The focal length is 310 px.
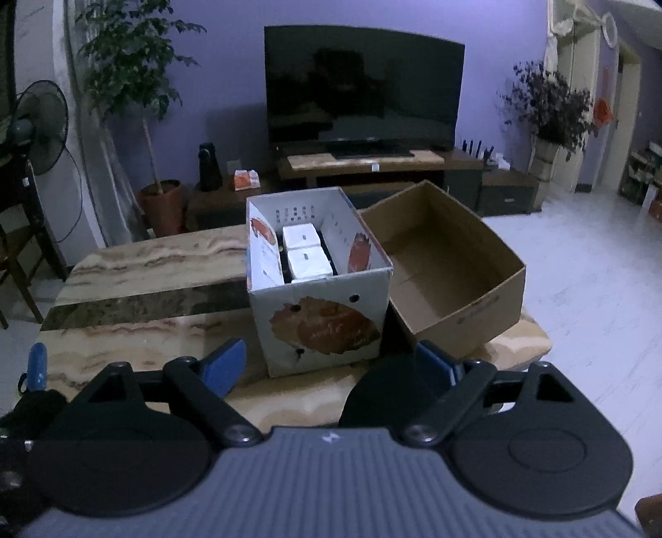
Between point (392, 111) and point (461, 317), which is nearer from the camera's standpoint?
point (461, 317)

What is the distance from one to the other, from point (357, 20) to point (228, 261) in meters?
1.546

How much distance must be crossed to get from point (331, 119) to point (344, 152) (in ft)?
0.651

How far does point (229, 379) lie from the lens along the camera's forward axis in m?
0.112

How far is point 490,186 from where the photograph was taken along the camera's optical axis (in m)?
1.772

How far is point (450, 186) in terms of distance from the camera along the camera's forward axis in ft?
5.562

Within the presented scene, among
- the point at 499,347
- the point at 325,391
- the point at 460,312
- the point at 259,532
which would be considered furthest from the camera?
the point at 499,347

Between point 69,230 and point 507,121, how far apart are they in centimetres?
299.7

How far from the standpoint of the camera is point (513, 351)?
0.570m

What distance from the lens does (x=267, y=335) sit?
0.458 meters

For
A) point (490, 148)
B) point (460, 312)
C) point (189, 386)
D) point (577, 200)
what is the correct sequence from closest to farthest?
point (189, 386)
point (460, 312)
point (490, 148)
point (577, 200)

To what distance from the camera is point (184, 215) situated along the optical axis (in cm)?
148.5

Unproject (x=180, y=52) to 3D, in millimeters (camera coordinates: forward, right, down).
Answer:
(1203, -813, -1177)

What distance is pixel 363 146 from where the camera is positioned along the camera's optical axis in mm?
1602

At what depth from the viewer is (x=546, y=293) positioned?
1.342 metres

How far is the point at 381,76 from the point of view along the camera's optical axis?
1344mm

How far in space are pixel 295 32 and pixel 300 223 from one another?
41.88 inches

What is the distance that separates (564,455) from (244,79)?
71.79 inches

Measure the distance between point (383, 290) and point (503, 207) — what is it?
190.5 cm

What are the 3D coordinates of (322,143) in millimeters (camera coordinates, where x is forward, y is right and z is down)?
(1531, -46, -671)

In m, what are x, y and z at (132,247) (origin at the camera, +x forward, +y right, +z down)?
(0.881, -0.667, -0.078)

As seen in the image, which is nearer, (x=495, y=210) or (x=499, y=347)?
(x=499, y=347)
